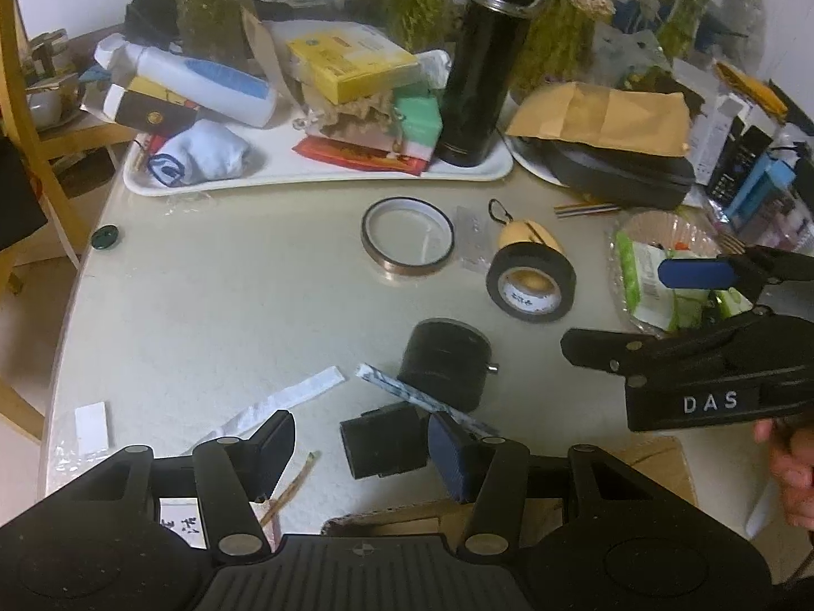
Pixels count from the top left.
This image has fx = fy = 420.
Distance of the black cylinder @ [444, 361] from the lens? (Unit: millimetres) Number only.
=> 254
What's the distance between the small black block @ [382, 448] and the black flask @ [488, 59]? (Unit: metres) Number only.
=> 0.354
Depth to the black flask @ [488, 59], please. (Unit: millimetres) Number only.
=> 324
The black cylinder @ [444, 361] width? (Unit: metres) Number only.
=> 0.057
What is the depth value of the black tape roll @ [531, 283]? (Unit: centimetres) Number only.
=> 32.4
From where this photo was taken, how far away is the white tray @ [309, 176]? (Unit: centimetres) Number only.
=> 38.3
